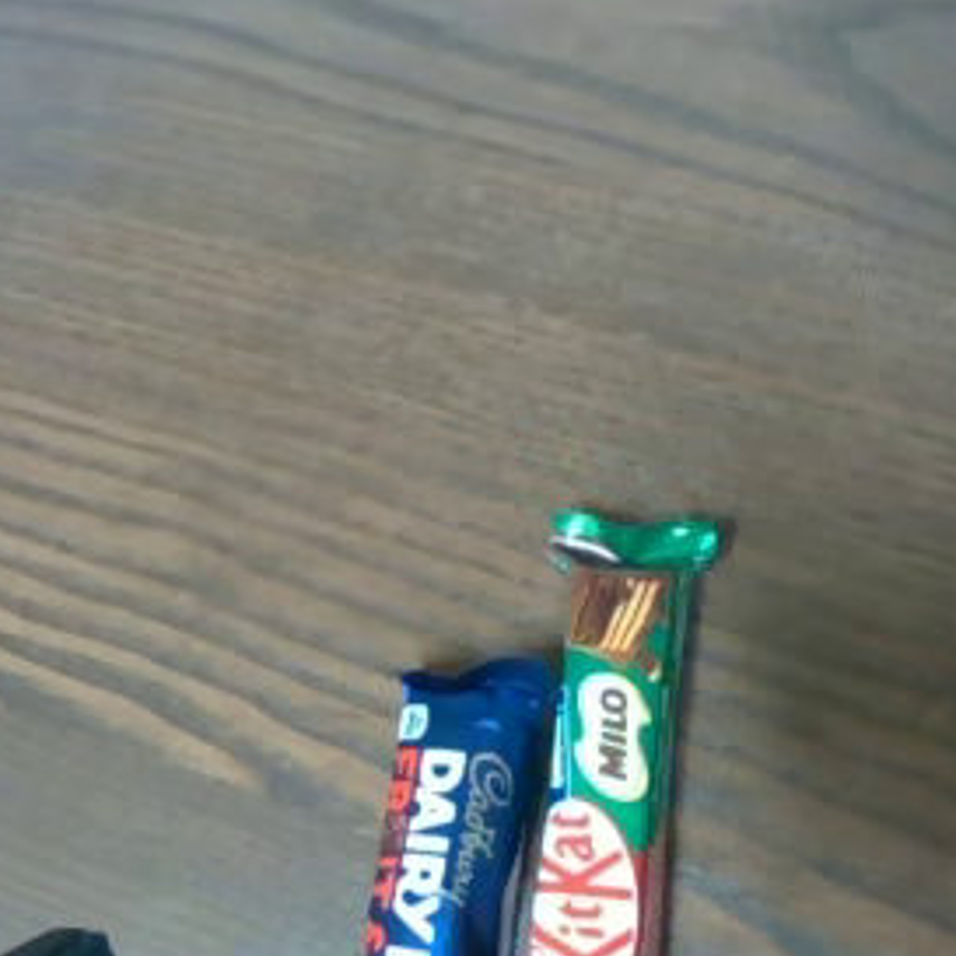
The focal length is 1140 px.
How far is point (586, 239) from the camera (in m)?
0.32
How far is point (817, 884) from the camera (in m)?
0.25
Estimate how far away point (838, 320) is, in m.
0.30
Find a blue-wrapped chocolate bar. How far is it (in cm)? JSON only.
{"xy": [474, 716], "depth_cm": 25.1}
